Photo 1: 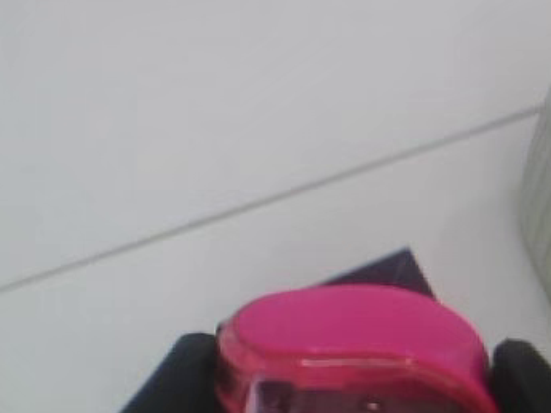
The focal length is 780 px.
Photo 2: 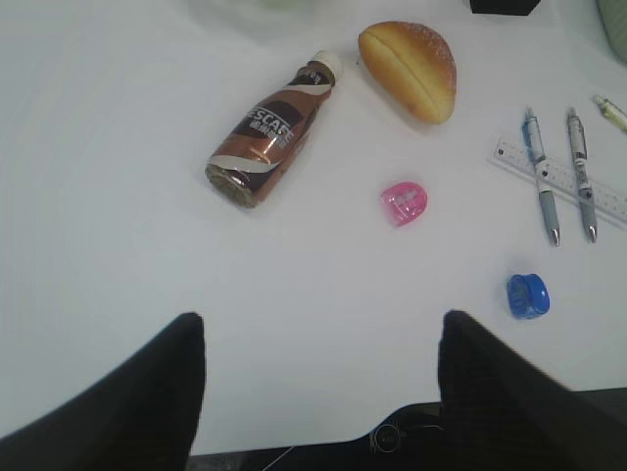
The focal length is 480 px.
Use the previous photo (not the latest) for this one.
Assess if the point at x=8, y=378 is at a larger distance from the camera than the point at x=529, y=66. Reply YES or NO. NO
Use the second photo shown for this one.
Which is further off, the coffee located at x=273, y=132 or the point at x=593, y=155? The point at x=593, y=155 is further away.
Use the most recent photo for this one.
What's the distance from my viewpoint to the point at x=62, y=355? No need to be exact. The depth is 0.38 m.
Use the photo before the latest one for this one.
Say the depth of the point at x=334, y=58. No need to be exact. It's roughly 0.43 m from the lens.
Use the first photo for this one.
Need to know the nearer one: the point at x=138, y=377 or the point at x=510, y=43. Looks like the point at x=138, y=377.
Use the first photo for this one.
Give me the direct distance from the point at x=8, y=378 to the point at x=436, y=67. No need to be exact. Just about 0.27 m.
